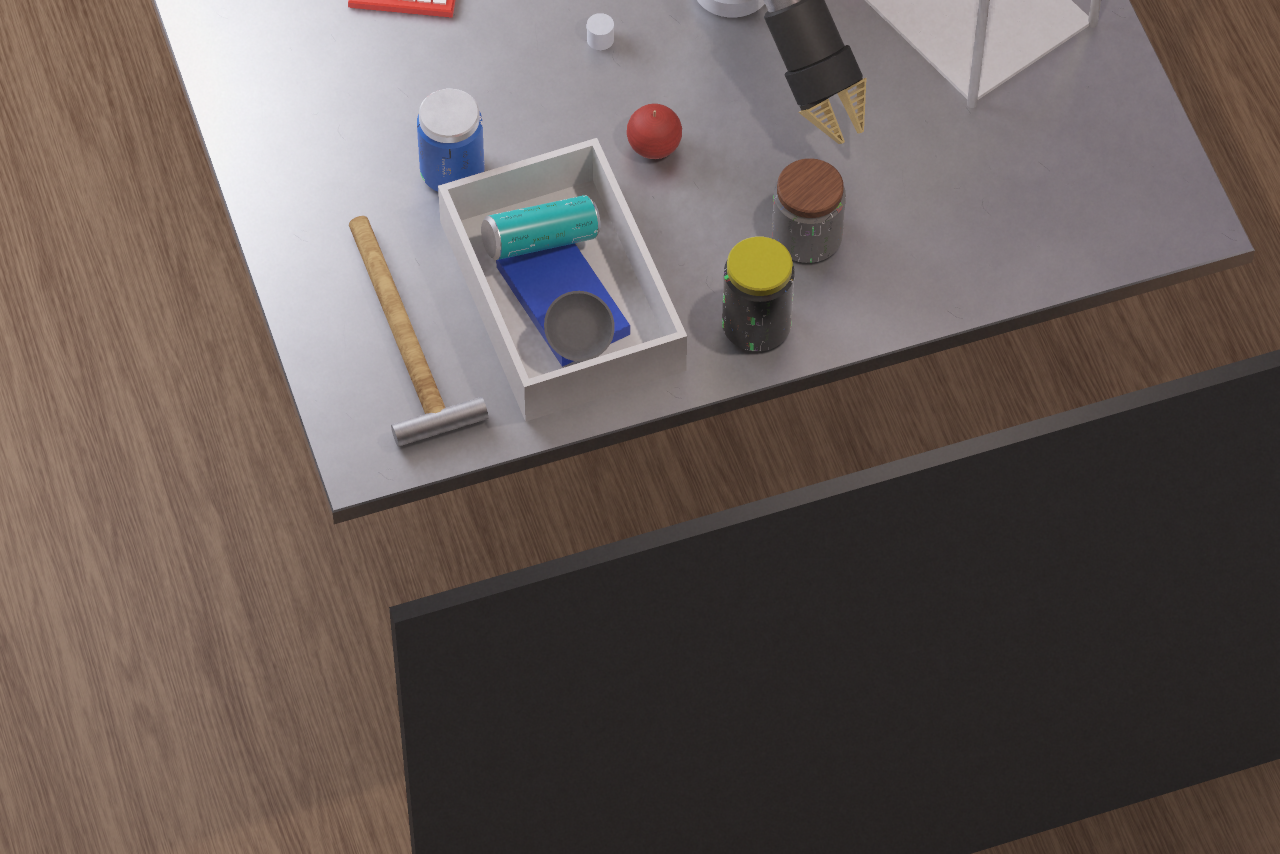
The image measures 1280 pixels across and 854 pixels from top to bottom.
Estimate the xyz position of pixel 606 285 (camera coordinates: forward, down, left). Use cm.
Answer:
(502.6, -16.8, 4.0)

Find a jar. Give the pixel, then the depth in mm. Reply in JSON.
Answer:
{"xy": [809, 210], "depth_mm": 4958}

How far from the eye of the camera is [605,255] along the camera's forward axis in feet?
16.57

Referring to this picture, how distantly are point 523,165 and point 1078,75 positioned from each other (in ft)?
2.31

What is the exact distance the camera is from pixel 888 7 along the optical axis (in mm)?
5241

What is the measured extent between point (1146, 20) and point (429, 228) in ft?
4.94

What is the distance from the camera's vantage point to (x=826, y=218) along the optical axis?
4.97 metres

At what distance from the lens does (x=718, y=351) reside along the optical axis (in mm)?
4982

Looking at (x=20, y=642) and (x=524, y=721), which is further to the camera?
(x=20, y=642)

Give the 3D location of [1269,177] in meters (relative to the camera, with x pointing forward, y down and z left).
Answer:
(6.007, -0.353, -0.891)

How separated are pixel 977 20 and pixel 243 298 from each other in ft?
4.33

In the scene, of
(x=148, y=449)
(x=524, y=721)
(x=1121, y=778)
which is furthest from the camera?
(x=148, y=449)

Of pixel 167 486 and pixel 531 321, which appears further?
pixel 167 486

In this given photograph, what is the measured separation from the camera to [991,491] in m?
4.65

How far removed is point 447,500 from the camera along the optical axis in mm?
5721

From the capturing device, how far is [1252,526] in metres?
4.93

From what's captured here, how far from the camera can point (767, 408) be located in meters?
5.80

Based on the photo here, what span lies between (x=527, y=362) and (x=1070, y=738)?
857 mm
